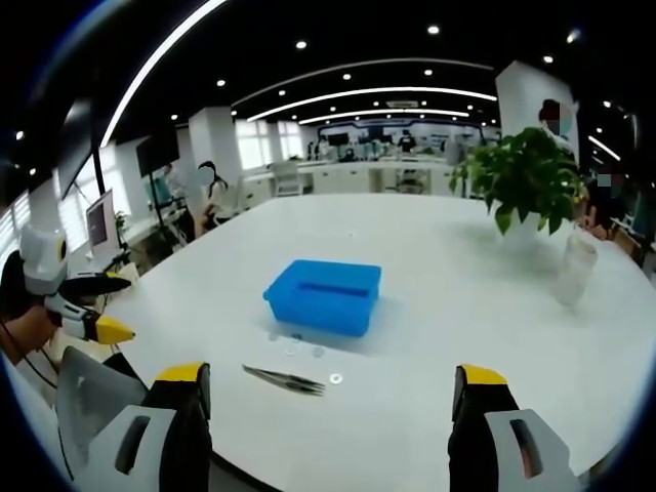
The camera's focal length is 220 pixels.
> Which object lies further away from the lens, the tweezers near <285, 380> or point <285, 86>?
Point <285, 86>.
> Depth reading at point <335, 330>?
0.31 metres.
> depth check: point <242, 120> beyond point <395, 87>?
Yes.
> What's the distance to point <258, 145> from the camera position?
4.87 metres.
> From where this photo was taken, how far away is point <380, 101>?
4.26 metres.
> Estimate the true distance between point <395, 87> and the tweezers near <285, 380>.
5.11 metres.
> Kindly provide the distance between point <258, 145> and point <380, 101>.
3.35 metres.
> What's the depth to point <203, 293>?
0.44 metres.
